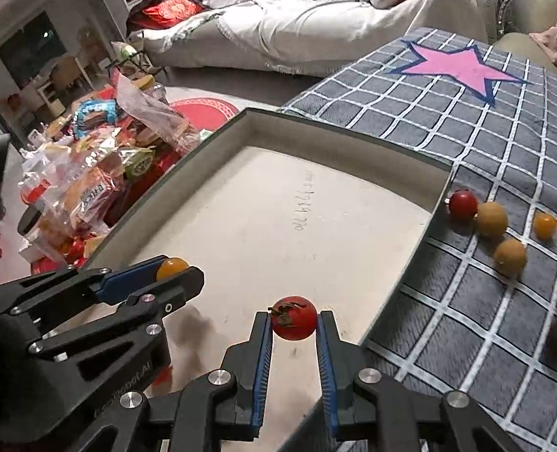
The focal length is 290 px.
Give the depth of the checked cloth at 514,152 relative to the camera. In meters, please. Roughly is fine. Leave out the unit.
0.22
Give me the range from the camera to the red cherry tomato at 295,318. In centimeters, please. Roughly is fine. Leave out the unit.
11
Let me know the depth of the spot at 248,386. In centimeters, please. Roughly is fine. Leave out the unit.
7
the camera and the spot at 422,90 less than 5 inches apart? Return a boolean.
false
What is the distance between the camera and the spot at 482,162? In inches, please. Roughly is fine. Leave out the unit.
8
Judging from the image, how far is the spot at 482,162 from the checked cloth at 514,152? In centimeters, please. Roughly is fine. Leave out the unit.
6
